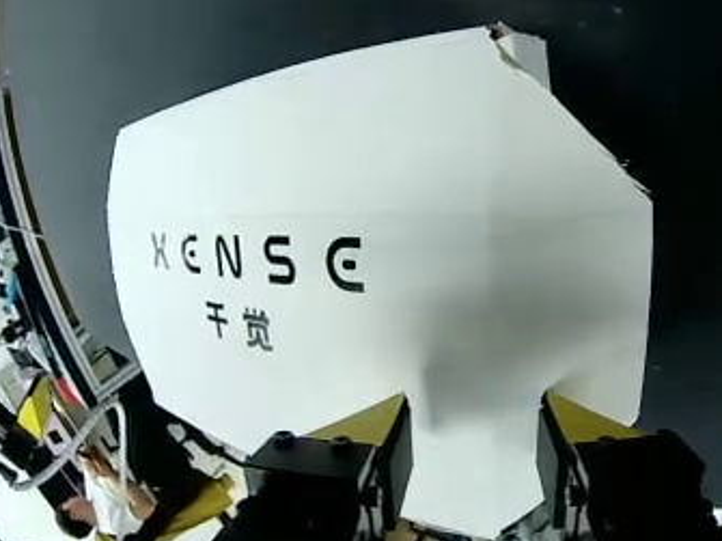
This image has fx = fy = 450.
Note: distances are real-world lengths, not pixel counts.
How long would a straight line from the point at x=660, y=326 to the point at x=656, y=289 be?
Approximately 0.6 in.
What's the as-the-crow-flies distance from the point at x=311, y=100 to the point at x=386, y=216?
Approximately 1.5 in.
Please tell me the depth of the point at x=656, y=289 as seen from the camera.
Approximately 4.9 in.
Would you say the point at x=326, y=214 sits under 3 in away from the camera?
No.
